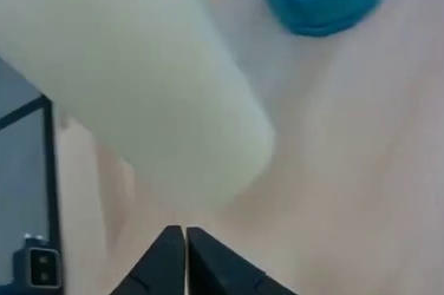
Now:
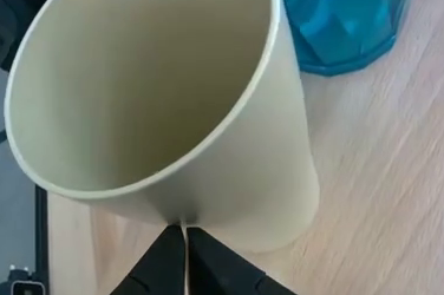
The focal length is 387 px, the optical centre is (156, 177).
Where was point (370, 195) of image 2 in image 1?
[360, 138]
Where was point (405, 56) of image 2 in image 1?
[392, 14]
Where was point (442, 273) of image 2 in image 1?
[422, 200]
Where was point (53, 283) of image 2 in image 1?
[66, 251]
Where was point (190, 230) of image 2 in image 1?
on the gripper
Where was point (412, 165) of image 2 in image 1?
[397, 110]
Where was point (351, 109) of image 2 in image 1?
[343, 64]
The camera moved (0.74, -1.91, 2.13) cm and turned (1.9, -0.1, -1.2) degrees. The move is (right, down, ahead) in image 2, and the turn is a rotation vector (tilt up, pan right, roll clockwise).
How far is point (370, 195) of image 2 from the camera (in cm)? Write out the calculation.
Same point in image 1: (360, 138)
Lens distortion: small
With the camera's turn undone = (360, 138) rotated by (-1.9, 0.1, 1.2) degrees = (361, 155)
Parallax in y = 155 − 195 = -40 px
Pixels from centre = 155 − 177 = -22 px
Depth = (focal length × move down − pixels from centre × move ahead) / parallax = (387 × (-1.91) − (-22) × 2.13) / (-40) = (-739.17 − (-46.86)) / (-40) = -692.31 / (-40) = 17.3 cm
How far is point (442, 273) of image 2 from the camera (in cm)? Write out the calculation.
Same point in image 1: (422, 200)
Lens distortion: small
With the camera's turn undone = (422, 200) rotated by (-1.9, 0.1, 1.2) degrees = (423, 219)
Parallax in y = 219 − 273 = -54 px
Pixels from centre = 219 − 177 = 42 px
Depth = (focal length × move down − pixels from centre × move ahead) / parallax = (387 × (-1.91) − 42 × 2.13) / (-54) = (-739.17 − 89.46) / (-54) = -828.63 / (-54) = 15.3 cm
